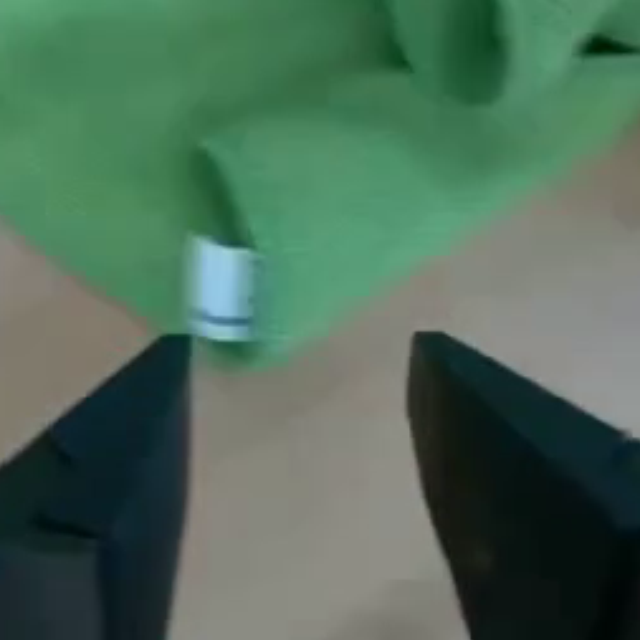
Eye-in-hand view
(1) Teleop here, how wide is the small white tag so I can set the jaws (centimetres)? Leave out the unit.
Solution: 1.3
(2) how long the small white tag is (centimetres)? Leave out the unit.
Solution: 1.9
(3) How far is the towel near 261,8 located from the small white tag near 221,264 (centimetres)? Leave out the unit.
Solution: 5.2
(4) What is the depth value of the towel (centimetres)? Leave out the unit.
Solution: 16.4
